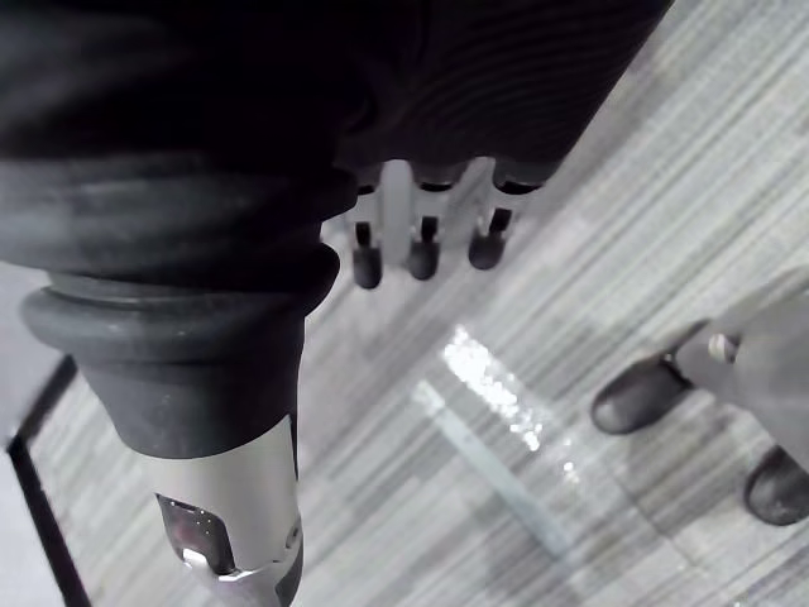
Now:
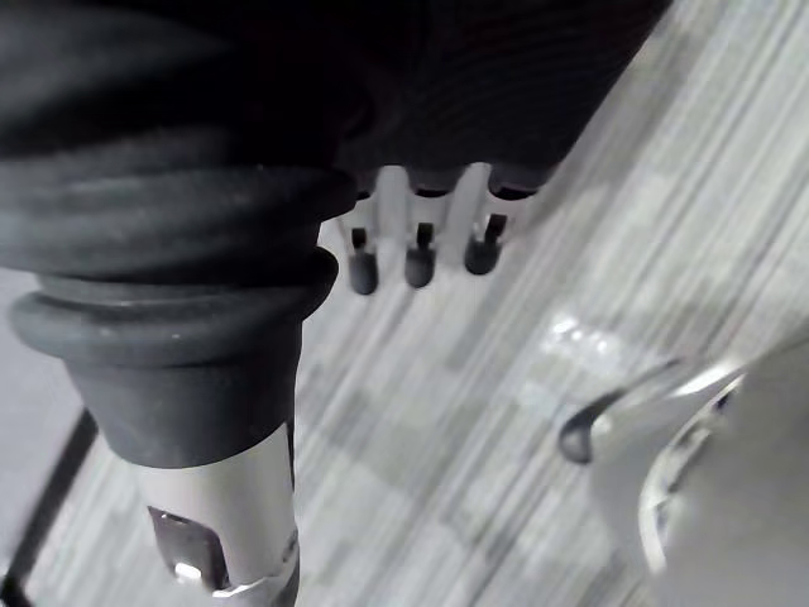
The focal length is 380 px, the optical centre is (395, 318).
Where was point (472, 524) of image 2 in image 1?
[350, 485]
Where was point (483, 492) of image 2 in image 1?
[366, 462]
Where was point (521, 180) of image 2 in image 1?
on the gripper
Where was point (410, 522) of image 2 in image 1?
[308, 471]
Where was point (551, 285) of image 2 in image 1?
[462, 304]
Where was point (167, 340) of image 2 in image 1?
on the gripper
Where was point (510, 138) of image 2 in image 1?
on the gripper
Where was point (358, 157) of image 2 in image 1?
on the gripper
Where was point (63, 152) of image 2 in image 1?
on the gripper
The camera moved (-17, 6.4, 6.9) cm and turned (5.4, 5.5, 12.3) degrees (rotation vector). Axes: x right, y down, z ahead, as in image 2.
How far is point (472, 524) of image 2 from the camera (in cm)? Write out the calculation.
In image 1: (350, 485)
Lens distortion: small
Without the rotation = (350, 485) rotated by (-5.4, -5.5, -12.3) degrees = (353, 542)
Shift in x = 353 - 472 = -119 px
Pixels from centre = 353 - 395 = -42 px
Depth = (focal length * move right - pixels from centre * move ahead) / shift = (380 * (-17) - (-42) * 6.9) / (-119) = (-6460 - (-289.8)) / (-119) = -6170.2 / (-119) = 51.9 cm
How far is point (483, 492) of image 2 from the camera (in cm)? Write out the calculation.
In image 1: (366, 462)
Lens distortion: small
Without the rotation = (366, 462) rotated by (-5.4, -5.5, -12.3) degrees = (364, 513)
Shift in x = 364 - 483 = -119 px
Pixels from centre = 364 - 395 = -31 px
Depth = (focal length * move right - pixels from centre * move ahead) / shift = (380 * (-17) - (-31) * 6.9) / (-119) = (-6460 - (-213.9)) / (-119) = -6246.1 / (-119) = 52.5 cm
